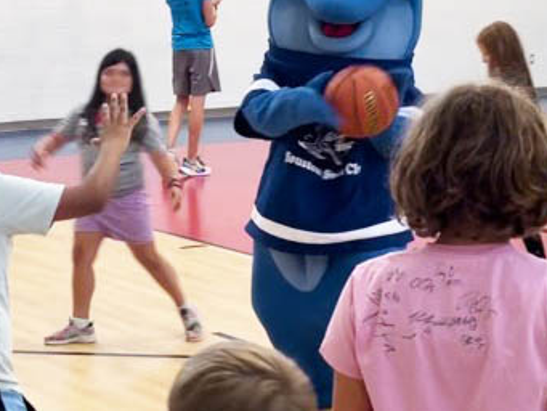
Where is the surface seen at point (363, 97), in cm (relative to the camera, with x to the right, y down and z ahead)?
(32, -38, 516)

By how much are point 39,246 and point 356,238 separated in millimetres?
4180

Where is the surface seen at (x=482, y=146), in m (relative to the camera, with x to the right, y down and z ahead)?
(0.33, -0.09, 2.32)

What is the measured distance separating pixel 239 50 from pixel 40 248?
743 cm

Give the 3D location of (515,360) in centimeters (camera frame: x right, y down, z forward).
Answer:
(37, 24, 230)

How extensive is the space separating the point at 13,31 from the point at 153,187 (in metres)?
4.28

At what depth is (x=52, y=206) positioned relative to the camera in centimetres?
311

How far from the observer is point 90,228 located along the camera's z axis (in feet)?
21.4

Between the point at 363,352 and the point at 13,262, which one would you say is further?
the point at 13,262

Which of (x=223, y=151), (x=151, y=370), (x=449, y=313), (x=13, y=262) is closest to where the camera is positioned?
(x=449, y=313)

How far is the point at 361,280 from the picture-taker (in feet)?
8.02

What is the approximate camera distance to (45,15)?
48.8ft

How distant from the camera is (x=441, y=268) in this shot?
7.68ft

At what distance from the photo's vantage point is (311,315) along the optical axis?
18.0 feet

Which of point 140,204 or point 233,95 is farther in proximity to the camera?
point 233,95

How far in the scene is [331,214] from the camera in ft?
17.7

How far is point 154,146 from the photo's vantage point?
5.79 m

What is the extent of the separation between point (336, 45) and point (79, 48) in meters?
9.99

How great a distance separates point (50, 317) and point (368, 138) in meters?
2.52

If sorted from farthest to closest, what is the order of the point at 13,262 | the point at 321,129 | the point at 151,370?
the point at 13,262
the point at 151,370
the point at 321,129

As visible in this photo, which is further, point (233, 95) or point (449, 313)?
point (233, 95)

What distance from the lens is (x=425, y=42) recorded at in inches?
694

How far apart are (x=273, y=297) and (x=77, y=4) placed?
393 inches
